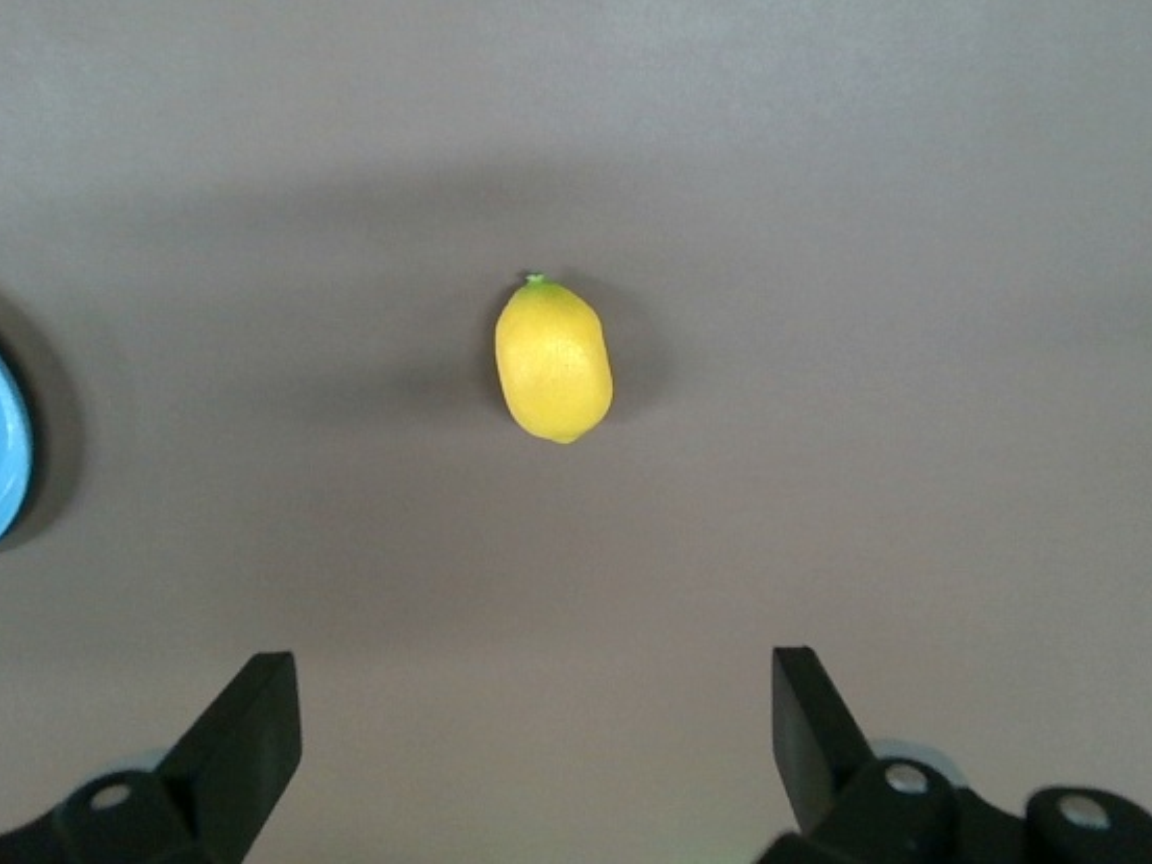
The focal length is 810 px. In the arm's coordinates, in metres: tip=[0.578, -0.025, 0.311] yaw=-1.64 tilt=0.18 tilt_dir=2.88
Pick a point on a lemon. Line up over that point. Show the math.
Lemon: at (555, 375)
Spot straight below the gripper: (581, 332)
Offset right in the image ≈ -0.014 m
Offset up in the image ≈ -0.021 m
Image right, in the arm's axes = (cos(yaw), sin(yaw)) = (cos(-1.64), sin(-1.64)) = (-0.069, -0.998)
Image up, in the arm's axes = (-sin(yaw), cos(yaw)) = (0.998, -0.069)
Move = offset right × image right + offset up × image up = -0.014 × (-0.069, -0.998) + (-0.021) × (0.998, -0.069) = (-0.020, 0.015) m
Target = tip + move = (0.578, -0.025) + (-0.020, 0.015) = (0.558, -0.010) m
Length of the move = √((-0.020)² + 0.015²) = 0.025 m
Lined up to begin with (within 0.02 m)? 0.025 ≥ 0.02, so no
